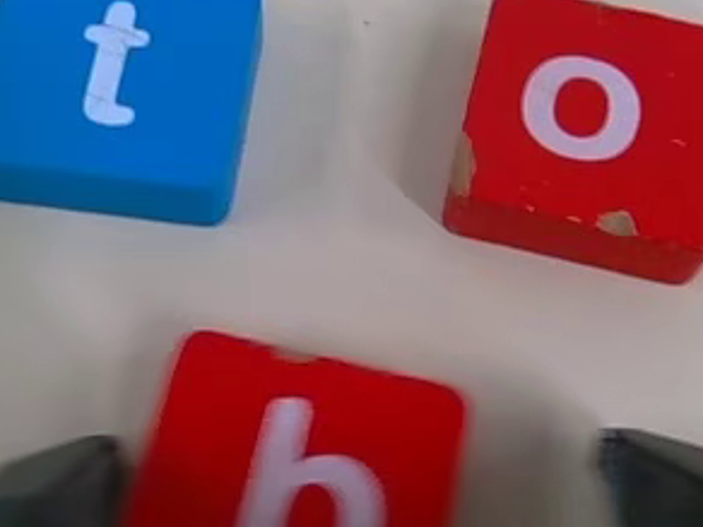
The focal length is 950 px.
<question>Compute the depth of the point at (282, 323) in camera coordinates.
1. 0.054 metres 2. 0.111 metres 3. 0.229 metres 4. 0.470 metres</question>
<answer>2</answer>
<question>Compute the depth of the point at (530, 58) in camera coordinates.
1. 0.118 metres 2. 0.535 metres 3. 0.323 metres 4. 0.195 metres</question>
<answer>1</answer>
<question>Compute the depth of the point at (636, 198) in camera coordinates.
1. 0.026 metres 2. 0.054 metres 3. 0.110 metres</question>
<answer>3</answer>
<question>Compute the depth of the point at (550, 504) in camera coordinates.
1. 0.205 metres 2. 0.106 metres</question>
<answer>2</answer>
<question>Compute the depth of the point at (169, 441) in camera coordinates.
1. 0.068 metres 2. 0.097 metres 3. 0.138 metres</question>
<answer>2</answer>
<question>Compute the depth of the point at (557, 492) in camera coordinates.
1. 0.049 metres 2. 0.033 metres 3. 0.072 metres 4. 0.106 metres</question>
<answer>4</answer>
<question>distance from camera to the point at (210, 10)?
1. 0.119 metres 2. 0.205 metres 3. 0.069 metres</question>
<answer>1</answer>
